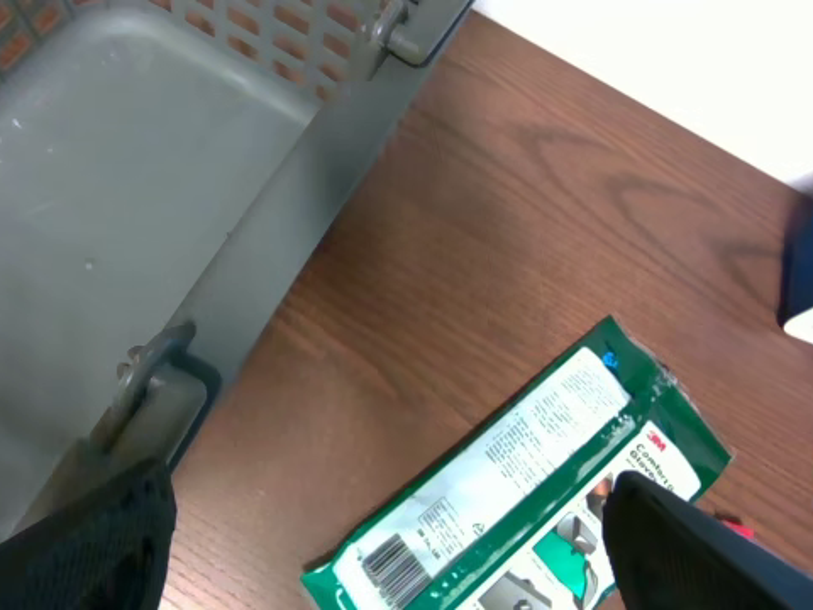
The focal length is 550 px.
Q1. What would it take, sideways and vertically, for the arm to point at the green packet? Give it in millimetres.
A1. Right: 67 millimeters and down: 222 millimeters.

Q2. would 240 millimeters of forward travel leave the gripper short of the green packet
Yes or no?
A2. No.

